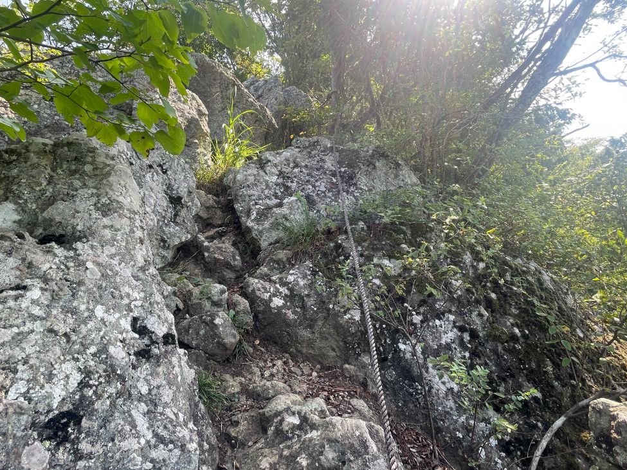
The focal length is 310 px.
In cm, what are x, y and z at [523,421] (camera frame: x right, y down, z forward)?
(154, 137, 233)

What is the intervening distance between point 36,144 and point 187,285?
151 cm

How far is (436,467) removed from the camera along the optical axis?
2129mm

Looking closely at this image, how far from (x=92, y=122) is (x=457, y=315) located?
9.75 ft

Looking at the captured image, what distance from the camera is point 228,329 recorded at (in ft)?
7.88

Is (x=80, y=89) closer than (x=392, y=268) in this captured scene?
Yes

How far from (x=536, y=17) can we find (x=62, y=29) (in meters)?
5.49

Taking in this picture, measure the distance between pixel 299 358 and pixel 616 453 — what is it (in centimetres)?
214

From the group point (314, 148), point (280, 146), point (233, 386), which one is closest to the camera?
point (233, 386)

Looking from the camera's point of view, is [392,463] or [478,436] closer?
[392,463]

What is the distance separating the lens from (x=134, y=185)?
245 cm

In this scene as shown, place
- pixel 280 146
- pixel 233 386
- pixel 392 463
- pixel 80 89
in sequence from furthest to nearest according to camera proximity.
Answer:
pixel 280 146
pixel 233 386
pixel 392 463
pixel 80 89

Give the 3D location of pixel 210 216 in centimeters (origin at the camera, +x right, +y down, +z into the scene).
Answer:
(-135, -24, 409)

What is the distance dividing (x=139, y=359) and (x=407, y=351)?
1970 millimetres

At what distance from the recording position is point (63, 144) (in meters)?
2.32

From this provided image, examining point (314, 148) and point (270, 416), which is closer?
point (270, 416)

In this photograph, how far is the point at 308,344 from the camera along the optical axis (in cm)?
271

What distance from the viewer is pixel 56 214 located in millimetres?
1997

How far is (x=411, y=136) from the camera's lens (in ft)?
14.9

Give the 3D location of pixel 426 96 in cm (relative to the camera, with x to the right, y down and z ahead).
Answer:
(150, -183, 419)

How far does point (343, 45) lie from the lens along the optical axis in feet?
16.6

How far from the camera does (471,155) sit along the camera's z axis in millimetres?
4384

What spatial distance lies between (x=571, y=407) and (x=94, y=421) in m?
3.11
